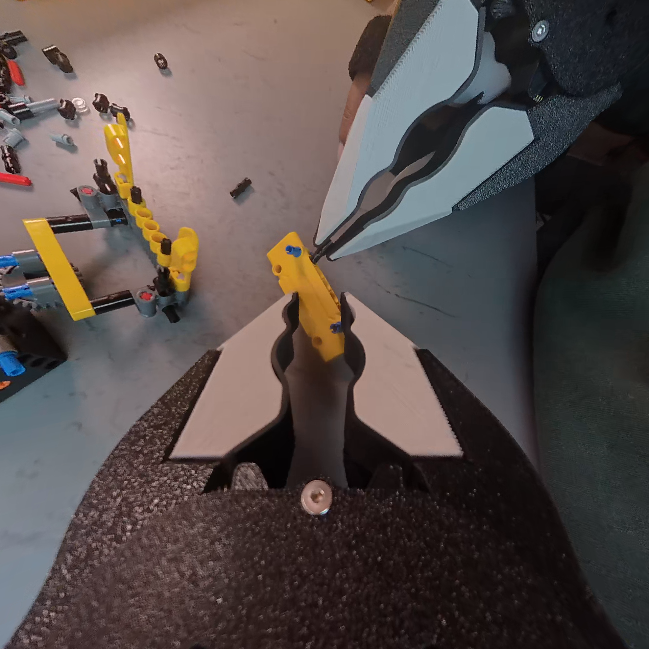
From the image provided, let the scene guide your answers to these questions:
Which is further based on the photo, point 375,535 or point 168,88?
point 168,88

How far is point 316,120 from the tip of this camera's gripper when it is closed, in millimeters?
149

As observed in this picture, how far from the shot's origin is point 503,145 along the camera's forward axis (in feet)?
0.382

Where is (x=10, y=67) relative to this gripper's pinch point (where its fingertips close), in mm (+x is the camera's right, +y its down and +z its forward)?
(-189, -140, 11)

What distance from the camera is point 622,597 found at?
11.3cm

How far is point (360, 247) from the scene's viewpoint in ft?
0.468

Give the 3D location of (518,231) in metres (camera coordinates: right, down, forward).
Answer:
(0.150, -0.072, 0.210)

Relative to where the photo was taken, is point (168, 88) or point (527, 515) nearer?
point (527, 515)

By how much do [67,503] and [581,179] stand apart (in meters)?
0.390

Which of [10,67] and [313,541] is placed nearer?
[313,541]

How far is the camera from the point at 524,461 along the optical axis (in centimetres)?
6.2

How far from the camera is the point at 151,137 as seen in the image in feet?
0.576

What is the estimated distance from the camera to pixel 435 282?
0.184m

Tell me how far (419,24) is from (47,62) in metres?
0.236

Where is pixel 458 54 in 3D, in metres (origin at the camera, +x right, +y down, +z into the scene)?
(0.050, -0.100, 0.101)

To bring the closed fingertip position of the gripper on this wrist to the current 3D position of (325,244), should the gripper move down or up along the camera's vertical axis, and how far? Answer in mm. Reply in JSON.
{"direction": "up", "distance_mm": 28}

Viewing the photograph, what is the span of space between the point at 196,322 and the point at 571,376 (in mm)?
206

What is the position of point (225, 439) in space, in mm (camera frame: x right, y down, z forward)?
(-24, 28, 66)

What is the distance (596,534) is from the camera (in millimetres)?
124

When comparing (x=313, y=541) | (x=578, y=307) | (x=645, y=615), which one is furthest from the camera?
(x=578, y=307)

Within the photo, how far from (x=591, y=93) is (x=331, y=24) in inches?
9.41

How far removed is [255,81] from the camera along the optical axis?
205mm

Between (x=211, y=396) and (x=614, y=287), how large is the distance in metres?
0.205

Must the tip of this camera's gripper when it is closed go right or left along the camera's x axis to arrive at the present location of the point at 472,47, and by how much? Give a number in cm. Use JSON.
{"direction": "right", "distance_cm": 5.4}

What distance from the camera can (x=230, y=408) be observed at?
74 mm

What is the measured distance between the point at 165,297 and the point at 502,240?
228 mm

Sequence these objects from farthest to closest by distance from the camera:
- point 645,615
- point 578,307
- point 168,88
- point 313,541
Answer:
point 168,88, point 578,307, point 645,615, point 313,541
